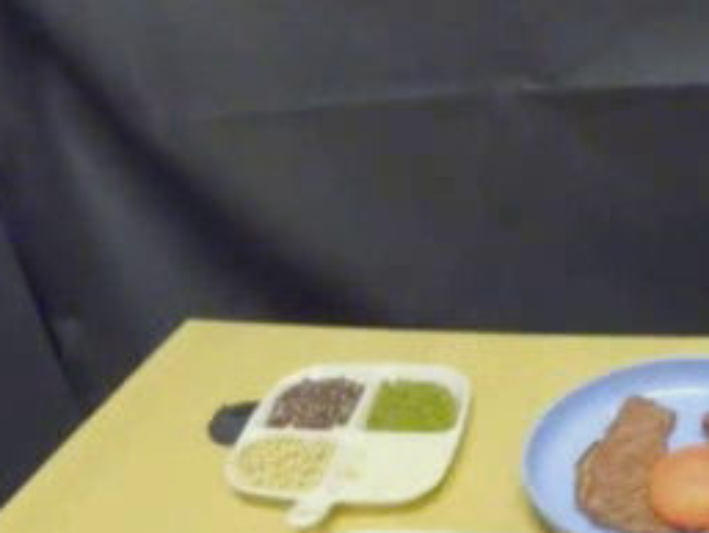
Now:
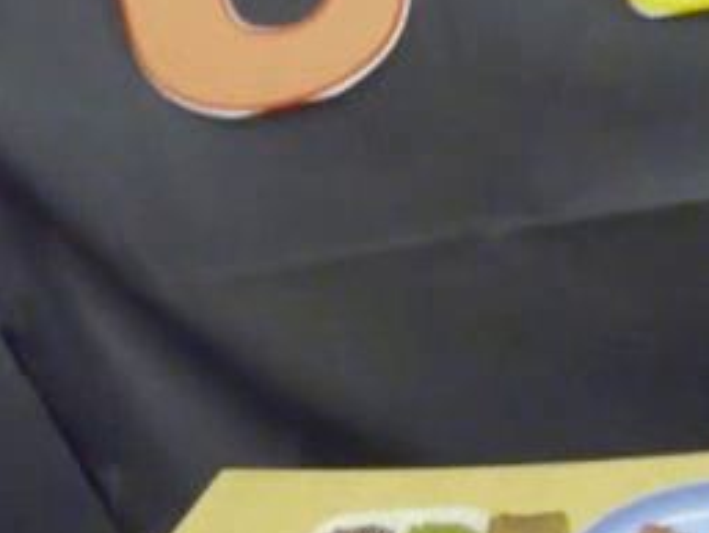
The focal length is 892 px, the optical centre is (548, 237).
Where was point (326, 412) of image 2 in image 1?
[303, 266]
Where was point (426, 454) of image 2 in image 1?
[402, 316]
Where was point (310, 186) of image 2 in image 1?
[320, 38]
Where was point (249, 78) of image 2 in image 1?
out of view
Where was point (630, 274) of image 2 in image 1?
[631, 156]
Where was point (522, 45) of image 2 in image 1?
out of view
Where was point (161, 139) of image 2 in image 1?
out of view
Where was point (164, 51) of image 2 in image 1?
out of view
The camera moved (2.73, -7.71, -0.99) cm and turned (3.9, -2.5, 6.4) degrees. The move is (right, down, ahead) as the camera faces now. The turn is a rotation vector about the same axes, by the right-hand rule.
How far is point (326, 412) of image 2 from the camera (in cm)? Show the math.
In image 1: (303, 266)
Lens distortion: too large to triangulate
Depth by eye ≈ 86.9 cm
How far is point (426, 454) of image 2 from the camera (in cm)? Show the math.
In image 1: (402, 316)
Lens distortion: too large to triangulate
Depth by eye ≈ 88.1 cm
